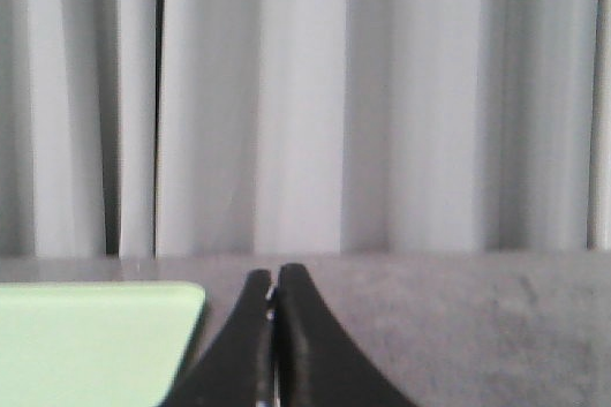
The separation between the fingertips and the pale green tray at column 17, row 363 measures 38 centimetres.
